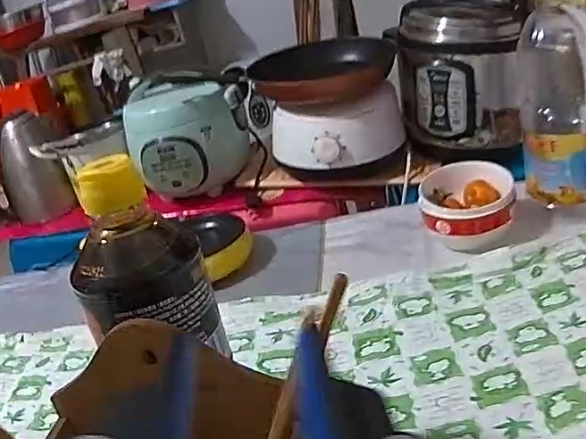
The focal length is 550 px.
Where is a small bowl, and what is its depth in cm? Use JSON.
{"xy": [478, 227], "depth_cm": 57.6}
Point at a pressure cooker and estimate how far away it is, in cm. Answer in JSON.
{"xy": [458, 30], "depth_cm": 76.4}
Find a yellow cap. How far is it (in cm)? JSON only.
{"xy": [106, 184], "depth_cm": 27.2}
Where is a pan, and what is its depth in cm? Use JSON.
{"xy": [299, 83], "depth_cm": 79.5}
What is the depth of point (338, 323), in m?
0.535
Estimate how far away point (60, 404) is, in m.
0.285
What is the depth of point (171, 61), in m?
2.187
